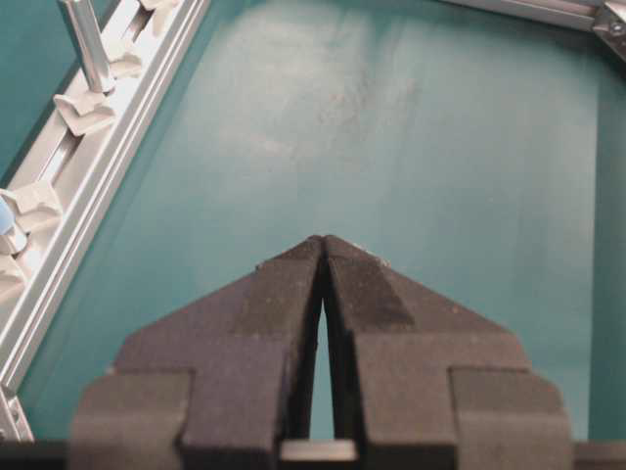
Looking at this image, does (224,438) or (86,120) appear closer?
(224,438)

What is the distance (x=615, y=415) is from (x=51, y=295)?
226 mm

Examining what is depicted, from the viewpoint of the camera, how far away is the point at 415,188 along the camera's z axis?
0.289 metres

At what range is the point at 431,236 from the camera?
0.277m

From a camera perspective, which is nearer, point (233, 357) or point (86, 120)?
point (233, 357)

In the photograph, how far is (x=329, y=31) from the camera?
335 millimetres

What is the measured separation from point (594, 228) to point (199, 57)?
210 mm

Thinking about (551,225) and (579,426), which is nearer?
(579,426)

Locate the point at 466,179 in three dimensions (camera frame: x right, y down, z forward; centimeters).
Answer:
(7.7, -2.4, 29.3)

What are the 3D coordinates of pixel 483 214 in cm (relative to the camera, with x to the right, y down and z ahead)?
(8.3, -0.7, 28.4)

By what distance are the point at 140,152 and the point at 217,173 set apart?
0.125 ft

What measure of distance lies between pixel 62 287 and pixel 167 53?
124 mm

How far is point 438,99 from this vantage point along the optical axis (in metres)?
0.316

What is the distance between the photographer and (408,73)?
0.324m

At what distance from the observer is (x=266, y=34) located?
33.1cm

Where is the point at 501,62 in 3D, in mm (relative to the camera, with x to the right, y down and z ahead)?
(106, -90, 332)

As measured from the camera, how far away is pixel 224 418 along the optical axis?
0.071 m

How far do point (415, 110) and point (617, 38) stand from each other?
120mm

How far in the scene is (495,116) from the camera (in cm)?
31.3

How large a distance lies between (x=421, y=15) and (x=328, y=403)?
22.2 cm

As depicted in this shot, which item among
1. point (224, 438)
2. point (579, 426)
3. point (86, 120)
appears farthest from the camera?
point (86, 120)

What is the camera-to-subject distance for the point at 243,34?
0.330 meters

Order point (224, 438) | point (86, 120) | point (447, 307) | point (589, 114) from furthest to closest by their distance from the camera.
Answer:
point (589, 114), point (86, 120), point (447, 307), point (224, 438)
